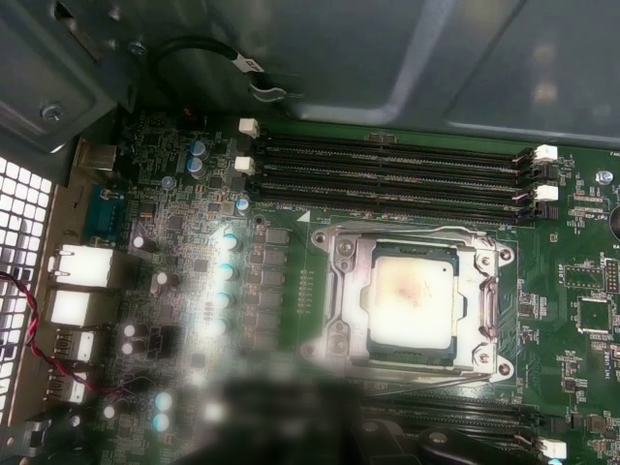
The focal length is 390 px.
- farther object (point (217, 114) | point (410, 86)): point (217, 114)
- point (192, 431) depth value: 18.0 centimetres
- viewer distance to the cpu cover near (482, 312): 18.3 centimetres
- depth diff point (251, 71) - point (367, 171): -2.8 centimetres
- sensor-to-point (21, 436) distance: 15.4 centimetres
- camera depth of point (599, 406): 18.1 centimetres
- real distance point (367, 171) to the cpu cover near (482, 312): 8.9 centimetres
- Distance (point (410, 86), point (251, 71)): 7.1 centimetres
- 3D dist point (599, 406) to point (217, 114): 24.1 centimetres
